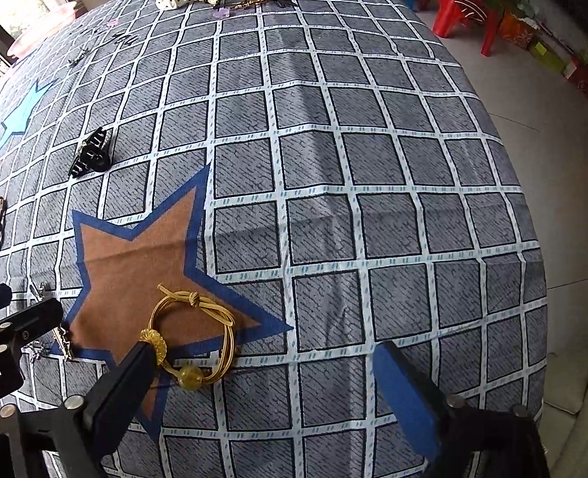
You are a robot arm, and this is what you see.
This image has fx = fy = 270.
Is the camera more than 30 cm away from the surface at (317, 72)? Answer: nope
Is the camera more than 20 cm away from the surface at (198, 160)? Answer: nope
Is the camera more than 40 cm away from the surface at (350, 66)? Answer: nope
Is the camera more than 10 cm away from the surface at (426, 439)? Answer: nope
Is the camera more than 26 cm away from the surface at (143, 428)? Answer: nope
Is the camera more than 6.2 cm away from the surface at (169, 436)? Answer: yep
